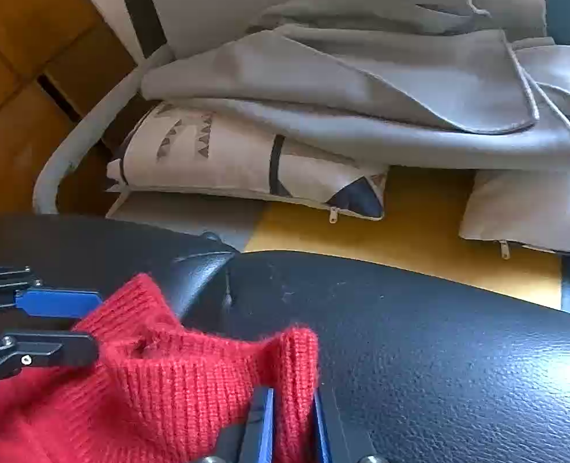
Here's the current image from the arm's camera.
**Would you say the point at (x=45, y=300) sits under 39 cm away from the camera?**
yes

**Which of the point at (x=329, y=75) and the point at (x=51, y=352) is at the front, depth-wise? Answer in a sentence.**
Comparing the point at (x=329, y=75) with the point at (x=51, y=352), the nearer to the camera is the point at (x=51, y=352).

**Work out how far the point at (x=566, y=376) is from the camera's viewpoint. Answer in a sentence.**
The camera is separated from the point at (x=566, y=376) by 9.4 cm.

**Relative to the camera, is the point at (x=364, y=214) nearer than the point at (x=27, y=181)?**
yes

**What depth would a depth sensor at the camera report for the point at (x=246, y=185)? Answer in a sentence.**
Judging by eye, the point at (x=246, y=185) is 45.1 cm from the camera.

